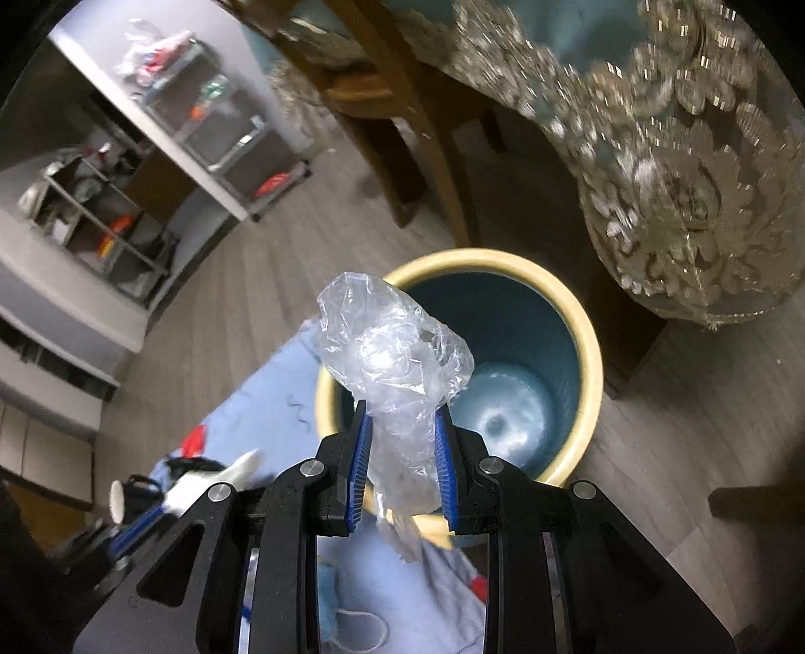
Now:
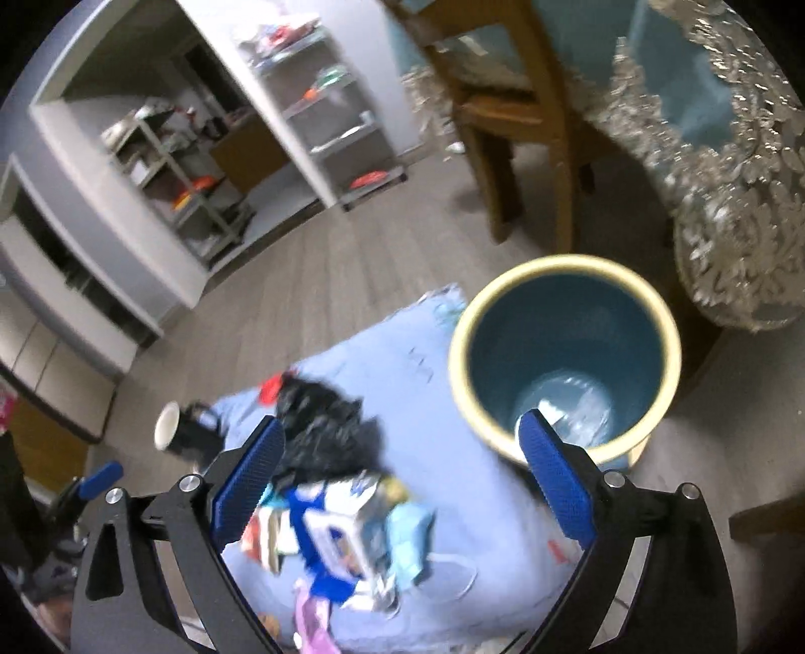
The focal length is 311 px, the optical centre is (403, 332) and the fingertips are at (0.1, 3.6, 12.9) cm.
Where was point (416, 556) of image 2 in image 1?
[328, 611]
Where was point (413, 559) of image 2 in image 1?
[325, 614]
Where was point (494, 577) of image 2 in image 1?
[410, 628]
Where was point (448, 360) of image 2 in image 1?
[315, 405]
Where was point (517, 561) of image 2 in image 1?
[429, 614]
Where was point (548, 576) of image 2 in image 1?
[470, 624]
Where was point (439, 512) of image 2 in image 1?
[343, 570]
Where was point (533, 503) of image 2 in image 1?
[442, 554]
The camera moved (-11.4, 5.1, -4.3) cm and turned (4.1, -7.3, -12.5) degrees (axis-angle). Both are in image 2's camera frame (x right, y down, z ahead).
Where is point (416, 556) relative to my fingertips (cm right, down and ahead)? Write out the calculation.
Match in image 1: (328, 611)
Lens distortion: too large to triangulate
Depth ≈ 22.4 cm
Right of the camera ≈ 1.2 cm
Down from the camera ≈ 20.0 cm
Offset = (right, down, depth) - fingertips = (1.2, 20.0, 22.4) - (0.1, 3.6, 12.9) = (1.1, 16.4, 9.5) cm
If I closed now, would that point be between the fingertips? no
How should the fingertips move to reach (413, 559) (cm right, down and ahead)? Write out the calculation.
Match in image 1: (325, 614)
Lens distortion: too large to triangulate
Depth ≈ 22.2 cm
Right of the camera ≈ 0.9 cm
Down from the camera ≈ 20.2 cm
Offset = (right, down, depth) - fingertips = (0.9, 20.2, 22.2) - (0.1, 3.6, 12.9) = (0.8, 16.6, 9.3) cm
If I closed now, would that point be between the fingertips? no
